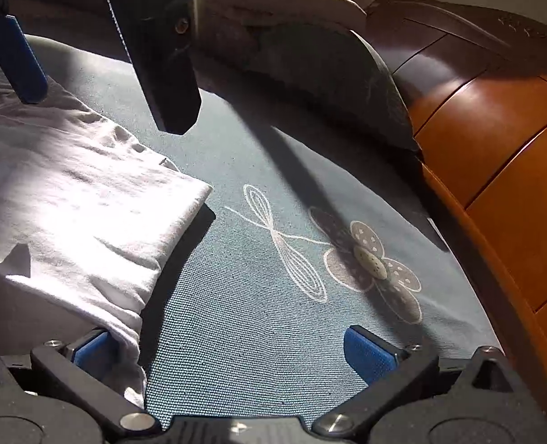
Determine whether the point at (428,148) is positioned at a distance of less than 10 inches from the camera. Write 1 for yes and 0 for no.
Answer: 0
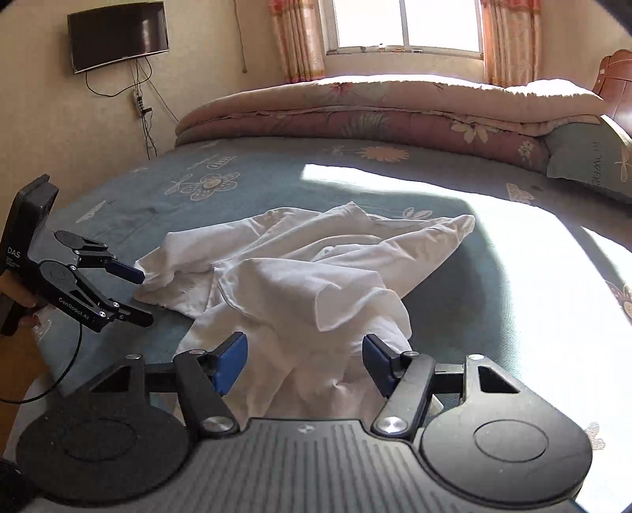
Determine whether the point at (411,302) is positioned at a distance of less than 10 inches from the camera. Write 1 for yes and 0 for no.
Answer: 0
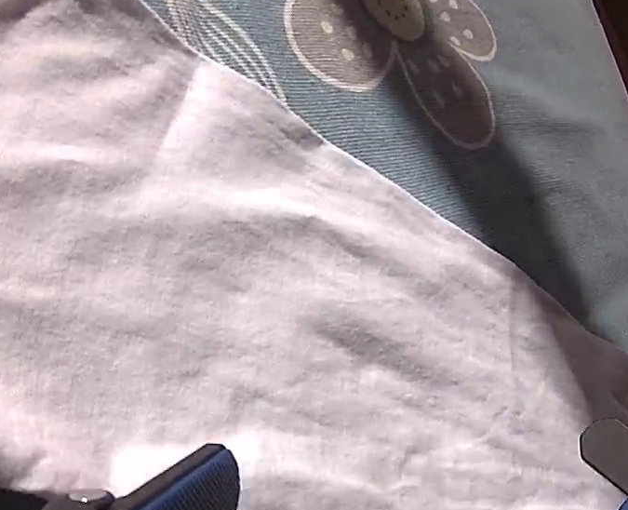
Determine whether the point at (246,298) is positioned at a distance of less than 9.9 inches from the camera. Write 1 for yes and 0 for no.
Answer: 1
